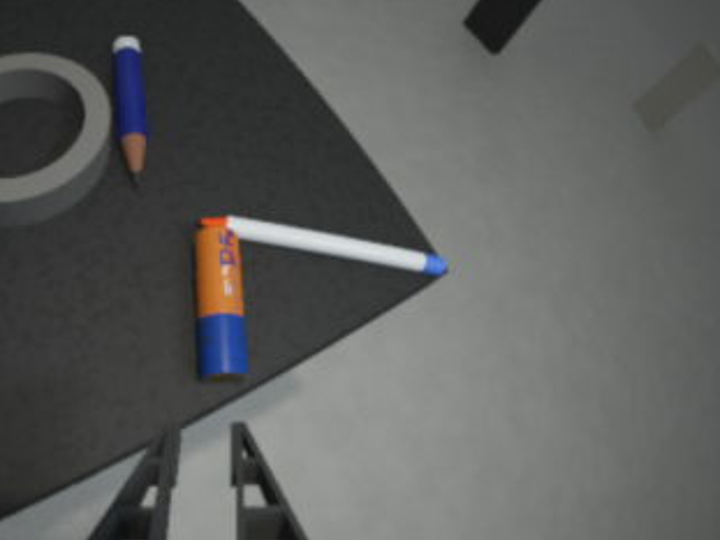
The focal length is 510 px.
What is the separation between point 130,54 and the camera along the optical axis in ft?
0.841

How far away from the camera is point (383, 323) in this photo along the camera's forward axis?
1.134 m

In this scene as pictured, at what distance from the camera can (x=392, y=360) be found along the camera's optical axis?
110.7 centimetres

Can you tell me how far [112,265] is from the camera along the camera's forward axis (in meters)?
0.219

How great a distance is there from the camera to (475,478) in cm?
108.5

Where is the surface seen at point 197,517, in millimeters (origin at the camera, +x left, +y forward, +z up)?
(272, 799, -448)

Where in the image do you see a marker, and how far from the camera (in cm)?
(130, 103), 24.2 cm

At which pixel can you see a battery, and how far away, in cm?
[221,307], 21.3 cm

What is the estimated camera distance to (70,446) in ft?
0.586

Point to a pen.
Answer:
[327, 244]

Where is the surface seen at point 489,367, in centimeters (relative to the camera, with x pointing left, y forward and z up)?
(-32.9, 122.3, -23.2)

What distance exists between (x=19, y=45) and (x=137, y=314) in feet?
0.657

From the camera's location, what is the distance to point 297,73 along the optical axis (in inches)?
12.83

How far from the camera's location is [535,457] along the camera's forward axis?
3.891ft
